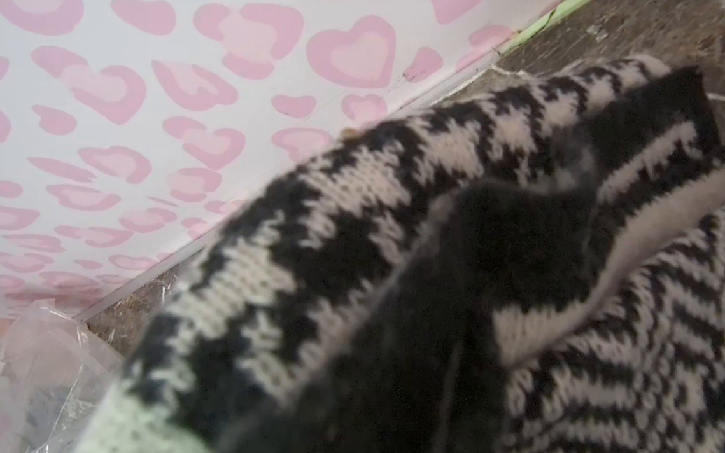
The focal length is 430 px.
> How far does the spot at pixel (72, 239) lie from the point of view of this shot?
589 millimetres
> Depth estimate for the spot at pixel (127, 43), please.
321 millimetres
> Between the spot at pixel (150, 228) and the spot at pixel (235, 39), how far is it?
333 millimetres
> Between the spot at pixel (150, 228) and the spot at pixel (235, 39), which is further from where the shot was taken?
The spot at pixel (150, 228)
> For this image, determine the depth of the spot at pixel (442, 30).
316 millimetres
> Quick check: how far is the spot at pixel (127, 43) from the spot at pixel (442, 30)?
230 millimetres
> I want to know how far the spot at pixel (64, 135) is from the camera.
410 millimetres
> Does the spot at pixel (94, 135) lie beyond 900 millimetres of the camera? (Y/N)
N
